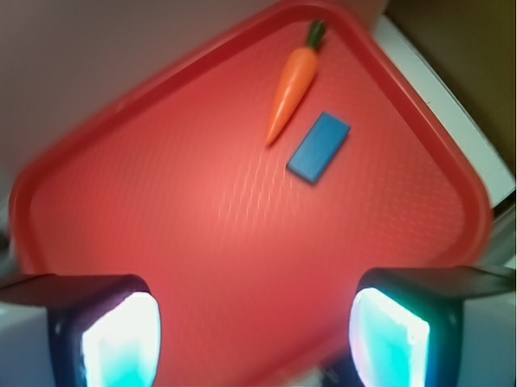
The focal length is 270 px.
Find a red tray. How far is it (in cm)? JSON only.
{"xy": [203, 267], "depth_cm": 24.7}
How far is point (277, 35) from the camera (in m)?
0.273
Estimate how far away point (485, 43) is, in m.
0.192
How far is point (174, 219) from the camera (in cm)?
25.6
